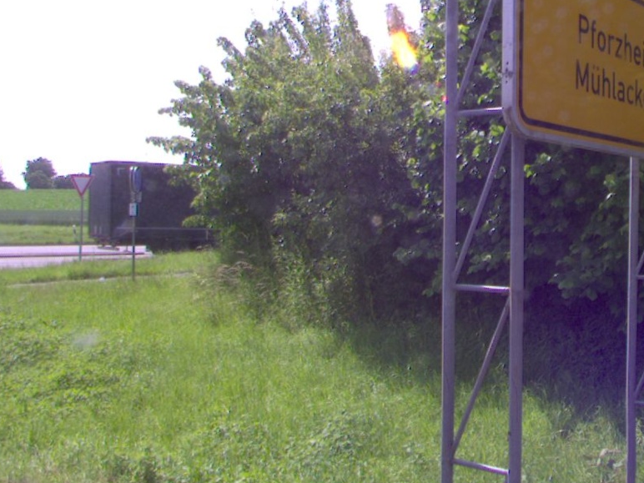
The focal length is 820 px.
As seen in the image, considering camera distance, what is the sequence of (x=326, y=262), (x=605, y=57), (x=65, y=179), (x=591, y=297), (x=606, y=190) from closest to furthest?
1. (x=605, y=57)
2. (x=606, y=190)
3. (x=591, y=297)
4. (x=326, y=262)
5. (x=65, y=179)

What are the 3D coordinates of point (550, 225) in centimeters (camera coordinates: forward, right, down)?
(777, 223, -15)

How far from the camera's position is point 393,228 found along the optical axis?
34.8 feet

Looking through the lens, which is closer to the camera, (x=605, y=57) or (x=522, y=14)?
(x=522, y=14)

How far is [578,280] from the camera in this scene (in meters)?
7.08

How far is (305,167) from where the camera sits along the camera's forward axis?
45.2 feet

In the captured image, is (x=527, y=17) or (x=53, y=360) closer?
(x=527, y=17)

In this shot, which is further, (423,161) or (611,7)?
(423,161)

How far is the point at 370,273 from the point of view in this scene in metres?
11.9

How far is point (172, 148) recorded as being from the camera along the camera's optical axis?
16.0m

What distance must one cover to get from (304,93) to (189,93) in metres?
5.97

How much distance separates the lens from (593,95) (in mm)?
3921

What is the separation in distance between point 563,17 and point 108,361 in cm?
761

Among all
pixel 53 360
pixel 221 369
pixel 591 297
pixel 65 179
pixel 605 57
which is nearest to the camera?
pixel 605 57

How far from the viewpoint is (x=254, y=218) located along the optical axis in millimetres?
15211

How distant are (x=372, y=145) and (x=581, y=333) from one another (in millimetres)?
3629

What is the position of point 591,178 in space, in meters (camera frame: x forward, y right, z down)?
(7.49, 2.54, -0.58)

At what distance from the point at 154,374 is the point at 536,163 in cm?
497

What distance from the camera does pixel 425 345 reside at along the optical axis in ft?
31.5

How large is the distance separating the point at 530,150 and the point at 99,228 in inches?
1165

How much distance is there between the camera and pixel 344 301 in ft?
38.3

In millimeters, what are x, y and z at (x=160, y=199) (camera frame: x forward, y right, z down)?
(37215, -6662, -1729)

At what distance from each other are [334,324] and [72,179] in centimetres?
1907
